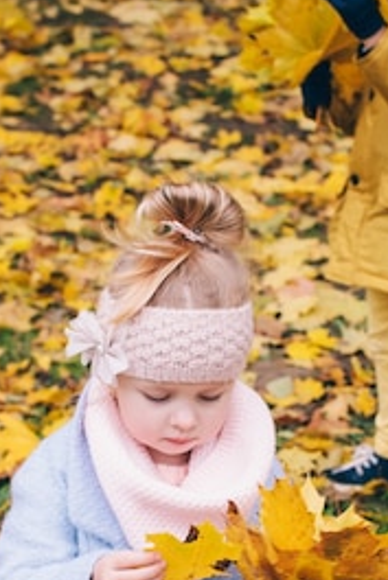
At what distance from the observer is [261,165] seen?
6.27 m

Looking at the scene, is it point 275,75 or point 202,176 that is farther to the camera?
point 202,176

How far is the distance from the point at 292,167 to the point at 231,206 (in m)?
4.19

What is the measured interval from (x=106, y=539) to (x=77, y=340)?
12.1 inches

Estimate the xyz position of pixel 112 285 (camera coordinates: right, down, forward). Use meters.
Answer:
(-0.12, -0.01, 2.04)

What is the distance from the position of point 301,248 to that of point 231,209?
3.33 m

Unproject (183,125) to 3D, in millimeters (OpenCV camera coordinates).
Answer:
(-53, -789, 6621)

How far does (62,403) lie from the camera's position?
14.2 ft

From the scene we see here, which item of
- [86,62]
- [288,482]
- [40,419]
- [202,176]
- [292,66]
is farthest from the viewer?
[86,62]

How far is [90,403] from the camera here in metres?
2.09

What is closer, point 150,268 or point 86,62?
point 150,268

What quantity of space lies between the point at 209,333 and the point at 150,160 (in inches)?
171

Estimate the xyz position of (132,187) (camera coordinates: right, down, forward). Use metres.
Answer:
(-0.27, -0.45, 5.99)

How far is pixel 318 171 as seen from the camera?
6.21m

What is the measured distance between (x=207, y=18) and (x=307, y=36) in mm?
4578

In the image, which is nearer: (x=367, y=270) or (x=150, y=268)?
(x=150, y=268)

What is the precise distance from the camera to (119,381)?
205cm

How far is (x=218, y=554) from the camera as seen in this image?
1733 mm

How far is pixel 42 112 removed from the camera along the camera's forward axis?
268 inches

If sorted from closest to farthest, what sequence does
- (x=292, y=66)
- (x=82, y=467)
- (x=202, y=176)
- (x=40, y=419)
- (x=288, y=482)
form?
(x=288, y=482), (x=82, y=467), (x=292, y=66), (x=40, y=419), (x=202, y=176)

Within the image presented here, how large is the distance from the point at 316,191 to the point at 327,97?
2265 mm

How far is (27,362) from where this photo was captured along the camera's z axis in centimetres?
460

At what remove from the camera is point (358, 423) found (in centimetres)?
429
